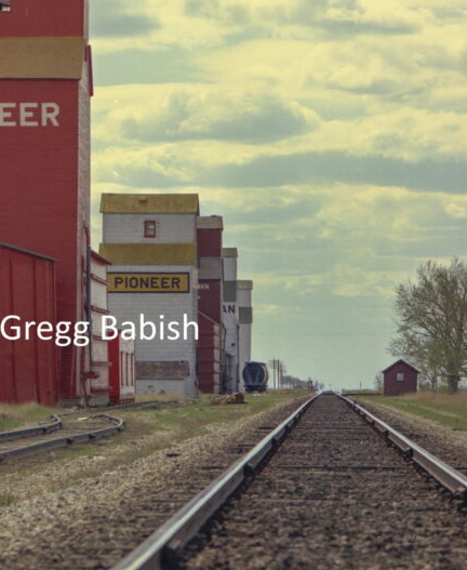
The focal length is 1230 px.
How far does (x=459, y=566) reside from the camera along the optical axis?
271 inches

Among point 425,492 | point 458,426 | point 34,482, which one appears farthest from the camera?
point 458,426

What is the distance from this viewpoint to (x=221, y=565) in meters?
6.86

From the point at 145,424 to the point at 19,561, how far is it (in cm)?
1927

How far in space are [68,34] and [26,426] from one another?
17715mm

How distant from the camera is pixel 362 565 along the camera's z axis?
683cm

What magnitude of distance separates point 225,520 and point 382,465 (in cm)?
552

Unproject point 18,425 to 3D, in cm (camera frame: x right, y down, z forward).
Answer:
(-441, 288, 2537)

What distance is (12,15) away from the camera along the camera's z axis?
38.9 meters

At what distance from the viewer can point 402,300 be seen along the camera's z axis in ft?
239

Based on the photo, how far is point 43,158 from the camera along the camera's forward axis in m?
37.5

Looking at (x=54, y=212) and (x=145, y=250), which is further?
(x=145, y=250)

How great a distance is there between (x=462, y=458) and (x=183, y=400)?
37.5 meters

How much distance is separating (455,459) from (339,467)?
7.60 feet

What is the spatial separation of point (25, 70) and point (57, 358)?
898 centimetres

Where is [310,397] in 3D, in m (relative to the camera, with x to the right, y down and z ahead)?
(3.86, 5.61, 62.14)

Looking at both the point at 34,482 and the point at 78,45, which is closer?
the point at 34,482

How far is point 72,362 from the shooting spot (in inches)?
1490

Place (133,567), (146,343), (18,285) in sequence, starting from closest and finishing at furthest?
(133,567), (18,285), (146,343)

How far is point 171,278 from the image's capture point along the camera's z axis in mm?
68288

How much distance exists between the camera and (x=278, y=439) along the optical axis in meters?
17.9

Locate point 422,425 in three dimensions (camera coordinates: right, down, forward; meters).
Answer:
(4.01, 2.98, 26.51)

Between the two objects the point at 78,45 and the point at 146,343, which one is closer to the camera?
the point at 78,45
